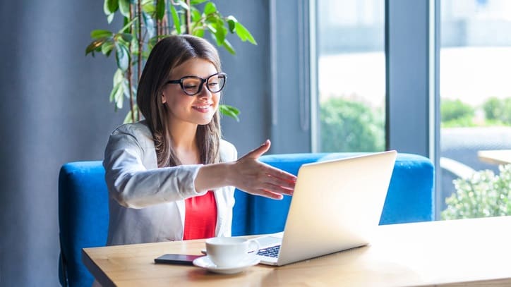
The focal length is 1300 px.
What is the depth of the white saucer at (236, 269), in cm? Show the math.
Edges: (192, 262), (260, 262)
Actual size across the view ≈ 14.1 cm
Apparent size = 260 - 192 = 68 px
Depth = focal length · actual size / apparent size = 1300 · 14.1 / 68 = 269.6 cm
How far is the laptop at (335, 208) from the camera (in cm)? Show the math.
Edges: (260, 262), (396, 153)
Actual size across the view ≈ 37.7 cm
Apparent size = √((396 - 260)² + (262 - 153)²) = 174 px
Depth = focal length · actual size / apparent size = 1300 · 37.7 / 174 = 281.7 cm
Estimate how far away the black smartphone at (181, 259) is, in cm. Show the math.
Edges: (154, 262), (202, 256)
Actual size across the view ≈ 10.5 cm
Apparent size = √((202 - 154)² + (262 - 256)²) = 48 px
Depth = focal length · actual size / apparent size = 1300 · 10.5 / 48 = 284.4 cm
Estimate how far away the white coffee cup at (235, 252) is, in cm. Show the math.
Edges: (206, 250), (258, 248)
Actual size across the view ≈ 10.9 cm
Apparent size = √((258 - 206)² + (250 - 248)²) = 52 px
Depth = focal length · actual size / apparent size = 1300 · 10.9 / 52 = 272.5 cm
